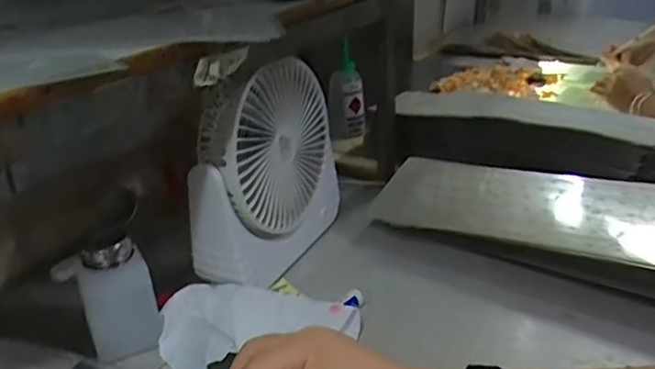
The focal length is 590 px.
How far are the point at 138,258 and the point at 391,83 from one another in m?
0.35

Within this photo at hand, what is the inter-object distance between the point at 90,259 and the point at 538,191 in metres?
0.43

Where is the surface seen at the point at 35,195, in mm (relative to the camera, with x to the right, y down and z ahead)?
(-306, 12, 617)

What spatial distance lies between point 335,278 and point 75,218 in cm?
28.7

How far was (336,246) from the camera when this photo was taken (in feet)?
2.14

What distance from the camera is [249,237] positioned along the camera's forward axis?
1.757ft

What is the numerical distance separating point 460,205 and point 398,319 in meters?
0.14

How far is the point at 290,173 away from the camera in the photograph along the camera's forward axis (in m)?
0.56

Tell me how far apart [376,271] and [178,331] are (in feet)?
0.67

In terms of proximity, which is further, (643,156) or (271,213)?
(643,156)

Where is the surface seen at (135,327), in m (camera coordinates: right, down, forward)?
(-0.158, 0.117, 0.483)

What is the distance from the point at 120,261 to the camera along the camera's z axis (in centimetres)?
47.3

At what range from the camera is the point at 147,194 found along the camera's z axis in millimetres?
749

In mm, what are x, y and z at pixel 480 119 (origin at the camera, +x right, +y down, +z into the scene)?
(206, -87, 795)

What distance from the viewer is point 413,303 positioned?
0.56m

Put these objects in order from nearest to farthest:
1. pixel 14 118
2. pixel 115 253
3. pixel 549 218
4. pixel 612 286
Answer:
1. pixel 14 118
2. pixel 115 253
3. pixel 612 286
4. pixel 549 218

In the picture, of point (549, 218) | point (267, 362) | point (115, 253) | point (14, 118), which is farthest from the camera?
point (549, 218)

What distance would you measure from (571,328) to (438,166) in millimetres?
244

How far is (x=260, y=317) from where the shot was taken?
19.34 inches

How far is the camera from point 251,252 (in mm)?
542

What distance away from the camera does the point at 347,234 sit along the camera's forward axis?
659 mm

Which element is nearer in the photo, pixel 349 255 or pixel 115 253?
pixel 115 253

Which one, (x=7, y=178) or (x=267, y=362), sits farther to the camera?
(x=7, y=178)
